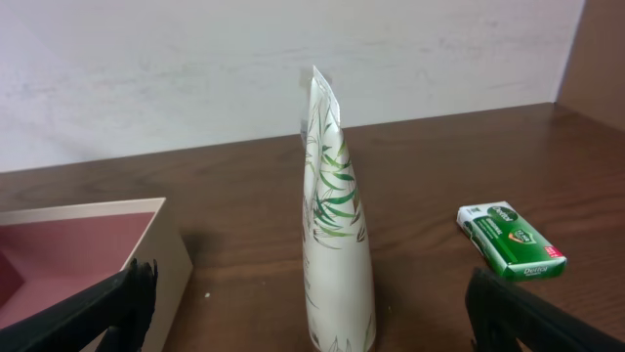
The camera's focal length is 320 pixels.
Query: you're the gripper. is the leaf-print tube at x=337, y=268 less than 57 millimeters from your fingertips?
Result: No
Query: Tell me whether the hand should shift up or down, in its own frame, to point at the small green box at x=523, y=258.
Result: Down
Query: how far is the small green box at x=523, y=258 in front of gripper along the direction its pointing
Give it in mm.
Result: 147 millimeters
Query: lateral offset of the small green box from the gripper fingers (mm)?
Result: 185 millimeters right
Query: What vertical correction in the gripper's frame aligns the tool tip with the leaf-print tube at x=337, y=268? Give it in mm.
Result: 51 millimeters down
